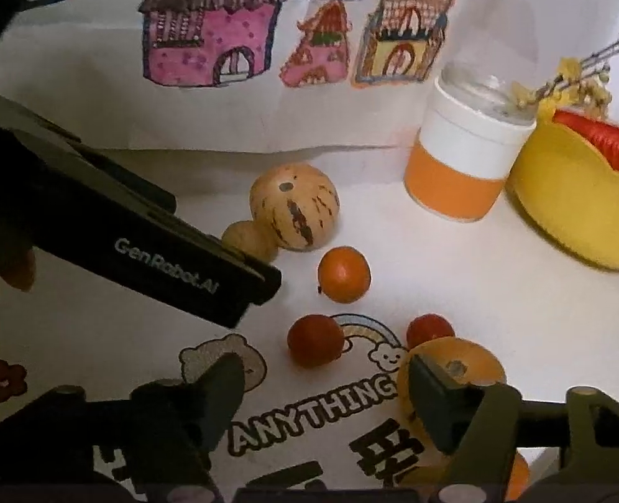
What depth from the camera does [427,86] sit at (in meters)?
0.332

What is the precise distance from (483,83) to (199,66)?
202 mm

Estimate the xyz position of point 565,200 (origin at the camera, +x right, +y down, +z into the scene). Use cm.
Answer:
(19.6, -3.9, 31.8)

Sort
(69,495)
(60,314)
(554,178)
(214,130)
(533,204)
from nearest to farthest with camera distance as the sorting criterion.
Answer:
(69,495), (60,314), (214,130), (554,178), (533,204)

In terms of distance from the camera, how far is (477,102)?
29.3 cm

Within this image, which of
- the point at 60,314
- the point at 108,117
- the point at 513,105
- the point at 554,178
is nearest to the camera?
the point at 60,314

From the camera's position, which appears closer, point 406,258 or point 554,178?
point 406,258

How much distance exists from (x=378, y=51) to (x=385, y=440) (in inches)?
9.18

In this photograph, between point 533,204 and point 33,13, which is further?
point 533,204

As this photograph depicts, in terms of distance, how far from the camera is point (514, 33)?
33.7 centimetres

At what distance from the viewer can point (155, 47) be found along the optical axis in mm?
219

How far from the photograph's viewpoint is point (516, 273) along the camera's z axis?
0.312 m

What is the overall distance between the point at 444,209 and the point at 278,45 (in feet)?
0.575

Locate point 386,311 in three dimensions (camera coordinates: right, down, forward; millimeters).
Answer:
(42, 33, 252)

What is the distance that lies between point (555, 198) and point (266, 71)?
23.6 cm

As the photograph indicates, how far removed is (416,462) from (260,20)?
233 mm

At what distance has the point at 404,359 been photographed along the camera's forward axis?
0.208 m

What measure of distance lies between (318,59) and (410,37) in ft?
0.256

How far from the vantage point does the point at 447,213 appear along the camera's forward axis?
0.342m

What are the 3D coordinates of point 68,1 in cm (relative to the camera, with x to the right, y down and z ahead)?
(-12.1, -12.3, 18.3)

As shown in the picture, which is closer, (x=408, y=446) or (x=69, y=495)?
(x=69, y=495)

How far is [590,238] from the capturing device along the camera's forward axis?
0.319 metres

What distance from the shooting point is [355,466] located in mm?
173
